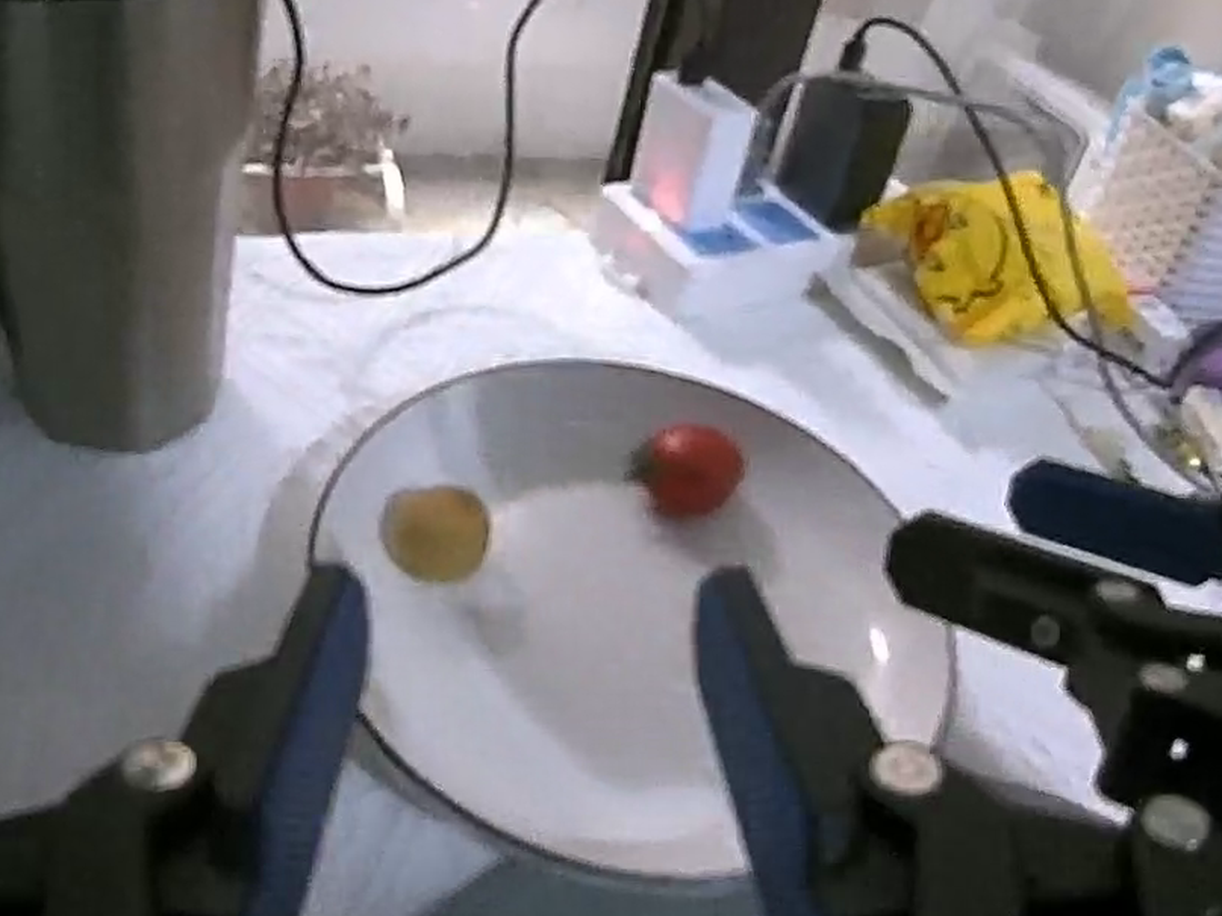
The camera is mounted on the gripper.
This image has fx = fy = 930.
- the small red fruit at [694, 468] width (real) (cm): 3
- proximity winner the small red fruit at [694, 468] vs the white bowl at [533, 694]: white bowl
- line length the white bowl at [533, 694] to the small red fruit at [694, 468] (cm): 9
